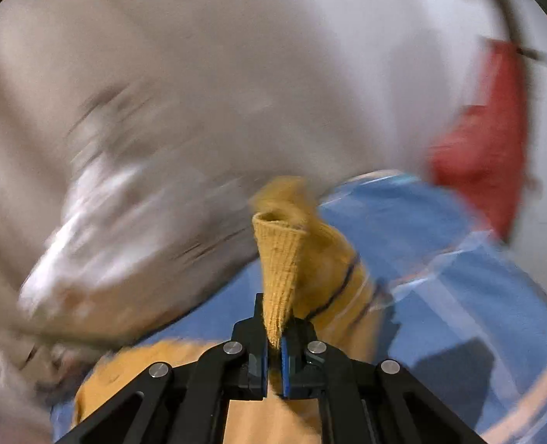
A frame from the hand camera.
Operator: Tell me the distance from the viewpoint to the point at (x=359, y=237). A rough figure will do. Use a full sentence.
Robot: The point at (x=359, y=237) has a depth from the camera of 27 centimeters.
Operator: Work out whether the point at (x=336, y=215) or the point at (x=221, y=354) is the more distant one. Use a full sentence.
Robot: Looking at the point at (x=336, y=215) and the point at (x=221, y=354), the one further back is the point at (x=336, y=215).
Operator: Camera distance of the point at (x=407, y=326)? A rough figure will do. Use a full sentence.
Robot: Along the camera's viewing axis, the point at (x=407, y=326) is 18 centimeters out.
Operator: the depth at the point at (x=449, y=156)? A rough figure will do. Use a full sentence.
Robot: The distance from the camera to the point at (x=449, y=156) comes out to 33 centimeters.
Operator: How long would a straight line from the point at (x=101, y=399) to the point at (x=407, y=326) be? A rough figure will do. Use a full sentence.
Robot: As the crow flies, the point at (x=101, y=399) to the point at (x=407, y=326) is 53 centimeters.
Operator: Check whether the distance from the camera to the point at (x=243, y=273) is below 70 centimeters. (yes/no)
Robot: yes
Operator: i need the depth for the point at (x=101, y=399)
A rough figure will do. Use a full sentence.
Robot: The camera is separated from the point at (x=101, y=399) by 27 centimeters.
